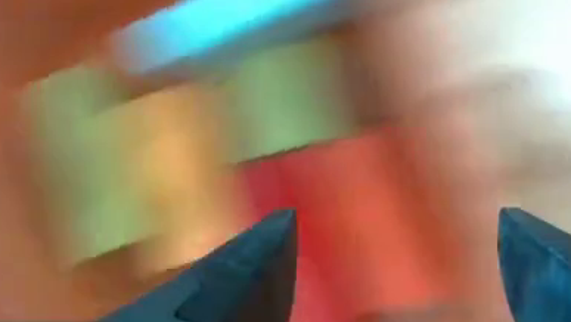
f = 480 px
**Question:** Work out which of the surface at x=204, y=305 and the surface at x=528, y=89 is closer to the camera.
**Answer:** the surface at x=204, y=305

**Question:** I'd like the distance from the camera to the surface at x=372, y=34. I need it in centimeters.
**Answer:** 17.4cm

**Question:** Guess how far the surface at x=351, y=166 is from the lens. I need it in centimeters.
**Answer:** 17.5cm

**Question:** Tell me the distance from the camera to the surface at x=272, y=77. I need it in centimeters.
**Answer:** 17.1cm

